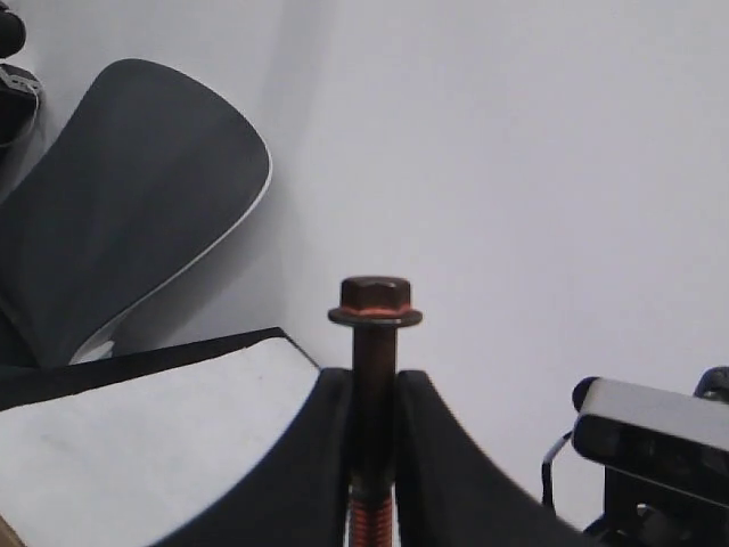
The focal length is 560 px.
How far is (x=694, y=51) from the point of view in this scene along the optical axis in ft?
1.990

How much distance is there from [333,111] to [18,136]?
0.760 m

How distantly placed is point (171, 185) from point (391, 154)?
343 millimetres

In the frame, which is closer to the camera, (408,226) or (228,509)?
(228,509)

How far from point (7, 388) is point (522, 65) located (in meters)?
0.655

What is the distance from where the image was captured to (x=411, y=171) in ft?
2.591

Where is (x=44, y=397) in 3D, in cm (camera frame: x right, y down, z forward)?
(-30.4, 14.1, 53.9)

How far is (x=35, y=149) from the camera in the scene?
1186 millimetres

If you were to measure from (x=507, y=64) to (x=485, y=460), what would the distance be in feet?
2.271

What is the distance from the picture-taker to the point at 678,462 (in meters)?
0.188

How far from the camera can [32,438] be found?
0.492 metres

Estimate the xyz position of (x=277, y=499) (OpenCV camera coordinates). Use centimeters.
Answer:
(-1.1, 3.1, 7.0)

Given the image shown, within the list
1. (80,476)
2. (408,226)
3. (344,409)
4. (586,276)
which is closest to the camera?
(344,409)

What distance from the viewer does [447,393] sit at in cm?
79.2

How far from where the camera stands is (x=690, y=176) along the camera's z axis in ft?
2.048

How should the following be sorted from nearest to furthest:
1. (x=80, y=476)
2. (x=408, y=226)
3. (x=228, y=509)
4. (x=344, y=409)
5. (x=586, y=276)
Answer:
(x=228, y=509) < (x=344, y=409) < (x=80, y=476) < (x=586, y=276) < (x=408, y=226)

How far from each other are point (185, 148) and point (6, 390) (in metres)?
0.468

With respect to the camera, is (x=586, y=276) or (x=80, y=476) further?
(x=586, y=276)

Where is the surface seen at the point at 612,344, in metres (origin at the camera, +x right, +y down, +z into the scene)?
(0.297, 0.115, 0.683)

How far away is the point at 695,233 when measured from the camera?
24.72 inches

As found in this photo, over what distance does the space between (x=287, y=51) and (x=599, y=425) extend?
78.7 cm

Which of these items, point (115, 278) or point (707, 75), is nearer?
point (707, 75)

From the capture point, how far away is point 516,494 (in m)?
0.074
